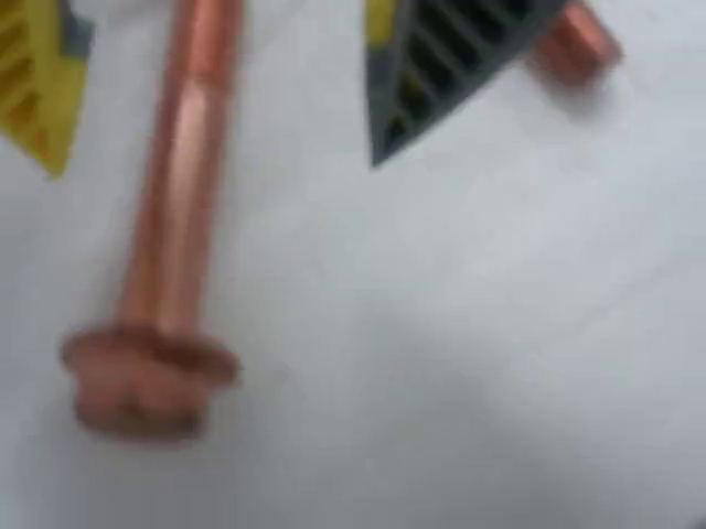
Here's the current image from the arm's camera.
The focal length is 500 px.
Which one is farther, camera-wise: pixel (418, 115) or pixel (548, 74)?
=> pixel (548, 74)
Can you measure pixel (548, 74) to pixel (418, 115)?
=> about 5.7 cm
